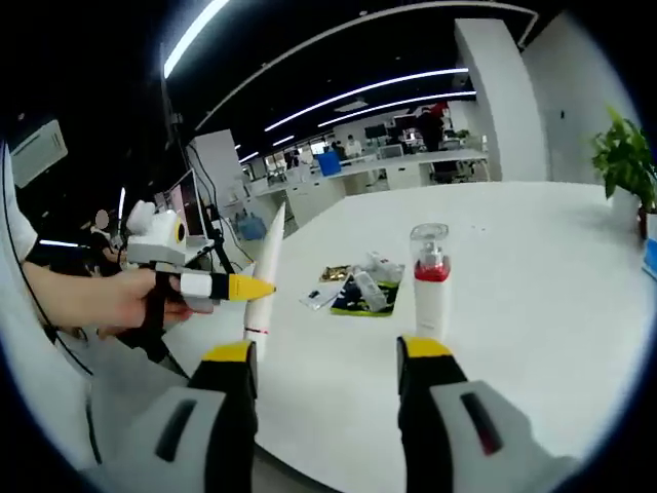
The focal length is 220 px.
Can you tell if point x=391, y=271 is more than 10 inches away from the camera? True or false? true
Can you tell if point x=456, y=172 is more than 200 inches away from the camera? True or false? false
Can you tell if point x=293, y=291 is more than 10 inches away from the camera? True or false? true
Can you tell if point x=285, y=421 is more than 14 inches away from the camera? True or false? false
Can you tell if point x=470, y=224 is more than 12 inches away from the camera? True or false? true
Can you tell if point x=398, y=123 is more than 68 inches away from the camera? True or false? true
